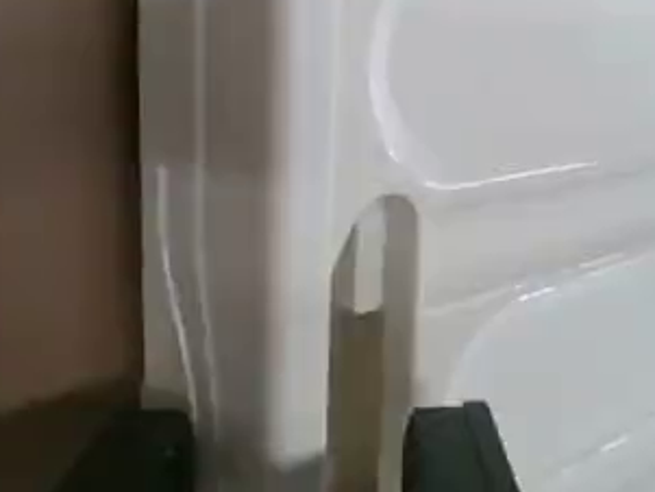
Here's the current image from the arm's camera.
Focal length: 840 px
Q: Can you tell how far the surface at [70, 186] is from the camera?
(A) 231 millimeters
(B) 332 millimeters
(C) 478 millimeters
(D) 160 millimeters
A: (D)
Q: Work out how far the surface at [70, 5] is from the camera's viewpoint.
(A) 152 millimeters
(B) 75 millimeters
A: (A)
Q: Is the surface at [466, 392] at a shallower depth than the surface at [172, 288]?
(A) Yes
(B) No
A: (B)
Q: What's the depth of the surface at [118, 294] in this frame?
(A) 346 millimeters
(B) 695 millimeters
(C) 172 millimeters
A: (C)
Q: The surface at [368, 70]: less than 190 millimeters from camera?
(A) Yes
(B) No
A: (A)
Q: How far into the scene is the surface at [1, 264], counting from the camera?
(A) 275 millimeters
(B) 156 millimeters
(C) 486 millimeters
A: (B)
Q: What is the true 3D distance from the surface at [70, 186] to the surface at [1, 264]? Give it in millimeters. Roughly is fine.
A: 19 millimeters
